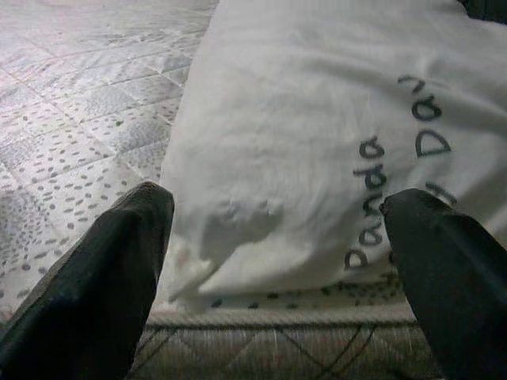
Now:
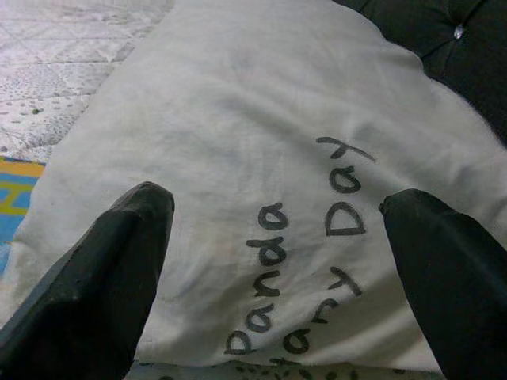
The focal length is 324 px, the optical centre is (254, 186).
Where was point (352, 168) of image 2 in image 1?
[431, 98]
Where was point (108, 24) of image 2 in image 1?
[147, 43]
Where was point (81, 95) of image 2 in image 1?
[147, 105]
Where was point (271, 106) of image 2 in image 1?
[350, 62]
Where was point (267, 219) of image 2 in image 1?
[366, 151]
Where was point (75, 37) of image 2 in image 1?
[126, 59]
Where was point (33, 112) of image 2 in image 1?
[116, 124]
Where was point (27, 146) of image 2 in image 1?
[121, 151]
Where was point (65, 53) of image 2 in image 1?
[123, 73]
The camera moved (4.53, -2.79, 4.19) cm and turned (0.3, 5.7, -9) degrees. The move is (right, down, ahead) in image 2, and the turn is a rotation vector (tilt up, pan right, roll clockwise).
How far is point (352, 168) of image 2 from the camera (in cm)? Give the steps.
In image 1: (431, 98)
Lens distortion: small
Corrected for the turn = (431, 98) rotated by (-0.3, -5.7, 9) degrees = (402, 129)
Parallax in x = 402 - 352 = 50 px
Pixels from centre = 402 - 254 = 148 px
Depth = (focal length * move right - pixels from centre * move ahead) / parallax = (324 * 4.53 - 148 * 4.19) / 50 = (1467.72 - 620.12) / 50 = 847.6 / 50 = 17.0 cm
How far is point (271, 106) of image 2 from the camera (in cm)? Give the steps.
In image 1: (350, 62)
Lens distortion: small
Corrected for the turn = (350, 62) rotated by (-0.3, -5.7, 9) degrees = (333, 81)
Parallax in x = 333 - 271 = 62 px
Pixels from centre = 333 - 254 = 79 px
Depth = (focal length * move right - pixels from centre * move ahead) / parallax = (324 * 4.53 - 79 * 4.19) / 62 = (1467.72 - 331.01) / 62 = 1136.71 / 62 = 18.3 cm
